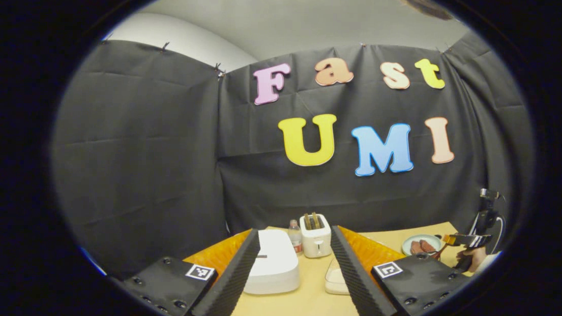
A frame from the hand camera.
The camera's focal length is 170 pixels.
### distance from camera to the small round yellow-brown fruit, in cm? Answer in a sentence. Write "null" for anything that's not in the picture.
null

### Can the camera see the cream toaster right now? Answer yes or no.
Yes.

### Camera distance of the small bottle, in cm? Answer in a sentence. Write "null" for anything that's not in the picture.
That's 65.5 cm.

